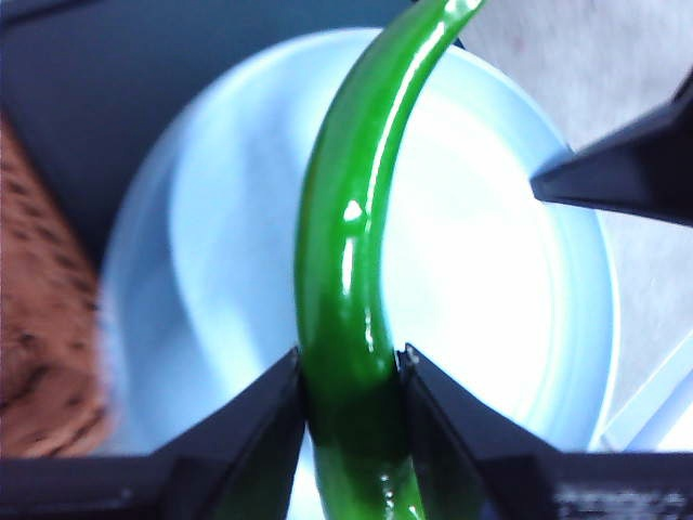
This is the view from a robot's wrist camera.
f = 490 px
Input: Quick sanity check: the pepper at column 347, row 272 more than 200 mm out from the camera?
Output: nope
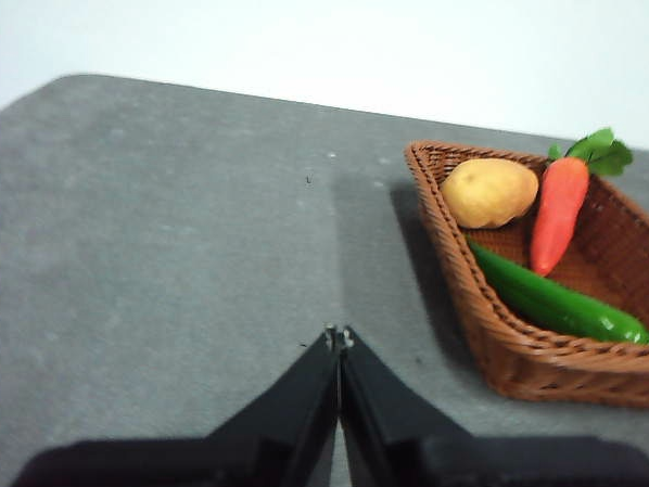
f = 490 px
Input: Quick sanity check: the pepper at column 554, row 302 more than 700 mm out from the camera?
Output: nope
